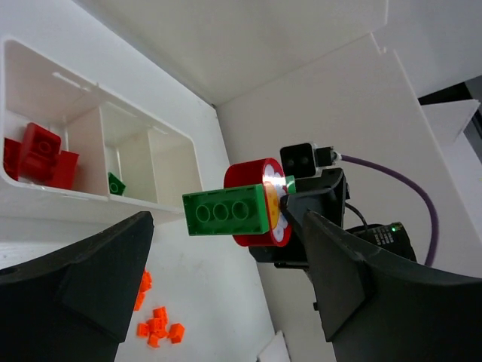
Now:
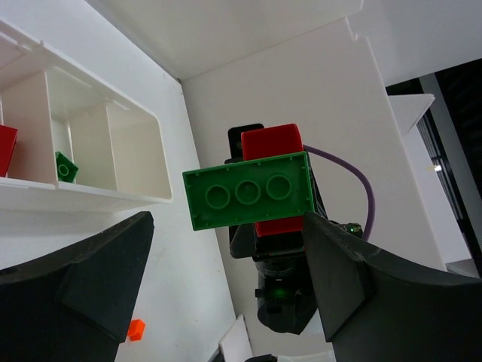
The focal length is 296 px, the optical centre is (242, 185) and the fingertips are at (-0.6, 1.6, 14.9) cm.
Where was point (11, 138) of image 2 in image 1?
[74, 162]
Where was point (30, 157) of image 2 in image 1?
[88, 177]
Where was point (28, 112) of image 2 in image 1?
[87, 140]
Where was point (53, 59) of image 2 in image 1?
[106, 97]
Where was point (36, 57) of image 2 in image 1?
[93, 96]
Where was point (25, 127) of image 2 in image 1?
[85, 153]
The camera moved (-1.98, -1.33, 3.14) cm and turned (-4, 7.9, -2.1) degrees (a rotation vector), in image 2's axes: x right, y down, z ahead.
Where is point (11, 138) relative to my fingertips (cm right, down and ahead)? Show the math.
Same point in image 1: (74, 162)
Lens distortion: small
Corrected for the turn = (74, 162) rotated by (4, -7.9, 2.1) degrees = (15, 130)
Shift in y = 130 - 138 = -8 px, too small to triangulate
Depth by eye ≈ 26.5 cm
Right of the camera ≈ -21.0 cm
Down from the camera ≈ -4.3 cm
Offset = (right, down, depth) - fingertips = (-21.0, -4.3, 26.5) - (-0.6, 1.6, 14.9) = (-20.4, -5.9, 11.6) cm
Between the fingers? no
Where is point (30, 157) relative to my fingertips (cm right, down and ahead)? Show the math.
Same point in image 1: (88, 177)
Lens distortion: small
Corrected for the turn = (88, 177) rotated by (4, -7.9, 2.1) degrees = (32, 148)
Shift in y = 148 - 157 = -9 px, too small to triangulate
Depth by eye ≈ 28.3 cm
Right of the camera ≈ -20.6 cm
Down from the camera ≈ -2.7 cm
Offset = (right, down, depth) - fingertips = (-20.6, -2.7, 28.3) - (-0.6, 1.6, 14.9) = (-20.0, -4.3, 13.4) cm
Between the fingers? no
